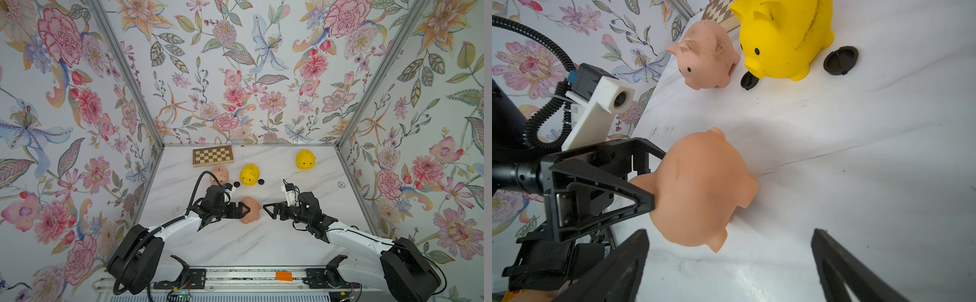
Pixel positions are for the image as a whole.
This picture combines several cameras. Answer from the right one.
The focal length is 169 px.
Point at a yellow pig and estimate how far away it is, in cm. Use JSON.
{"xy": [785, 38], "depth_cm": 17.8}
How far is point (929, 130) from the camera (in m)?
0.139
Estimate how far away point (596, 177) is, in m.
0.140
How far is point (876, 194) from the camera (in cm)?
14.5
